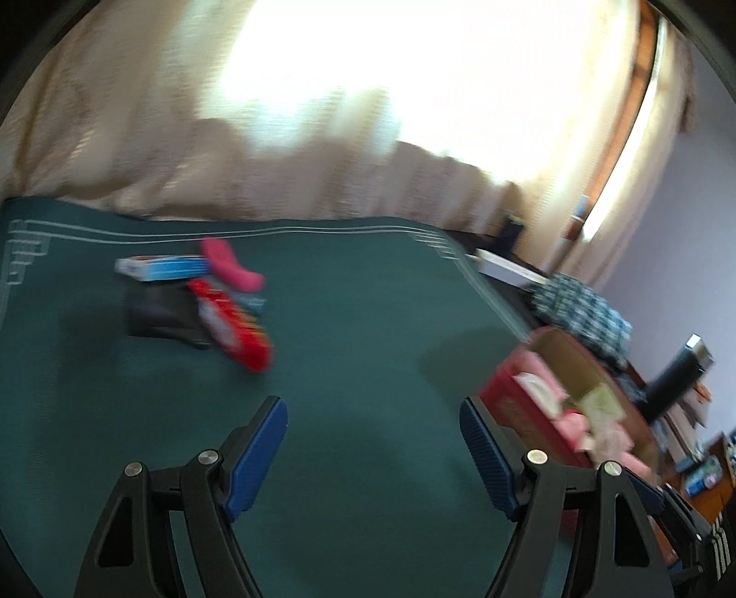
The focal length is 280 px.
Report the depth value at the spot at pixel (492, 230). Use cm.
Around 68.7 cm
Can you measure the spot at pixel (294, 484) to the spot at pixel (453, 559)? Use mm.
Around 128 mm
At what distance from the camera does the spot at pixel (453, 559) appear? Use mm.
Around 129 mm
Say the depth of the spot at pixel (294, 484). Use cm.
Around 15.4 cm
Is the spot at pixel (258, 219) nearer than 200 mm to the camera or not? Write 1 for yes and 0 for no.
0
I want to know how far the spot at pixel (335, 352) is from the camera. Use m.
Around 0.255 m
